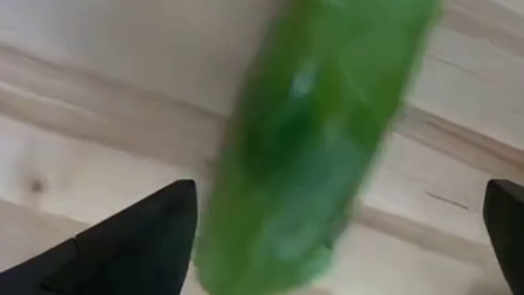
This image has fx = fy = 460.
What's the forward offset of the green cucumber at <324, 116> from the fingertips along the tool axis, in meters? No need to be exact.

0.02 m forward.

